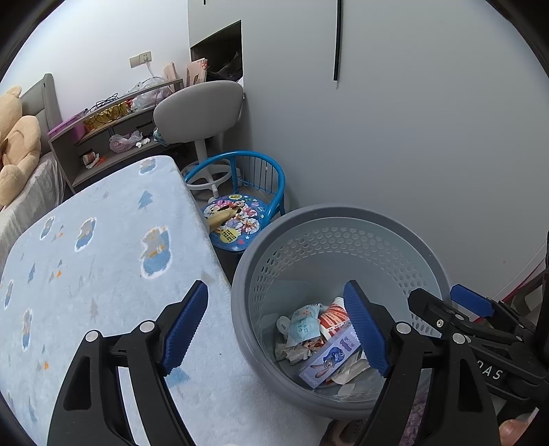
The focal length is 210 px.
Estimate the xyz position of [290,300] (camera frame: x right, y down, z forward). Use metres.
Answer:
(0.028, 0.123, 0.380)

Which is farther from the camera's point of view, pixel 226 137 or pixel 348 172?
pixel 226 137

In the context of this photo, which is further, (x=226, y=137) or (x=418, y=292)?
(x=226, y=137)

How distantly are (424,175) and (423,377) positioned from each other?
317 mm

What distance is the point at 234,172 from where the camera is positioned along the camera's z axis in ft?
2.530

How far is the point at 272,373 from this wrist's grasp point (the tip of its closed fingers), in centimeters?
7.7

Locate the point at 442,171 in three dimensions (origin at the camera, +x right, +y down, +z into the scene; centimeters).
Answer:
(27.7, -10.4, 25.9)

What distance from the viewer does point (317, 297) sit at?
418 mm

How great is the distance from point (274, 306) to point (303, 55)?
0.574 meters

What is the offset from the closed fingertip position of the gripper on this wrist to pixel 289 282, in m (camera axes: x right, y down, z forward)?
(0.023, 0.044, 0.208)

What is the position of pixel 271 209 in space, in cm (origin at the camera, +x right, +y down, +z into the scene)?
(-1.1, -6.4, 54.3)

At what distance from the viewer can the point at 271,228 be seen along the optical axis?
0.251 metres

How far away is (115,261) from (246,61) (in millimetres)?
791

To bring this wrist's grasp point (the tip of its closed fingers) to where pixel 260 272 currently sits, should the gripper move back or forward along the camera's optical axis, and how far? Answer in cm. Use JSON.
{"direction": "forward", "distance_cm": 12.1}

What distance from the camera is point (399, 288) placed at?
28.2cm

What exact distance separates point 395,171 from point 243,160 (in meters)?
0.767

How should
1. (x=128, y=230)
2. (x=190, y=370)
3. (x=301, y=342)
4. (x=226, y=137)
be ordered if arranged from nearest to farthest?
(x=190, y=370) < (x=128, y=230) < (x=301, y=342) < (x=226, y=137)

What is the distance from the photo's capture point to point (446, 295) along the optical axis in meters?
0.184

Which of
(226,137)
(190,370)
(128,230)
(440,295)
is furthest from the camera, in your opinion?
(226,137)

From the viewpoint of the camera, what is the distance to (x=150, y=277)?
0.759ft

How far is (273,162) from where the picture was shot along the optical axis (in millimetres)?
640

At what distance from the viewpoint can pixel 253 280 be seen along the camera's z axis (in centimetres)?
22.5

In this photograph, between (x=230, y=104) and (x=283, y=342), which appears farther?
(x=230, y=104)

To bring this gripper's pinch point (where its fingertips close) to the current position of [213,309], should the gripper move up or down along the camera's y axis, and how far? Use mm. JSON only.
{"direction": "down", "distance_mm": 45}

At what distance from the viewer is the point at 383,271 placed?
308 mm

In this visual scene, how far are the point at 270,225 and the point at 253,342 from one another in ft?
0.462

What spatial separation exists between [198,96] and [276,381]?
2.560 ft
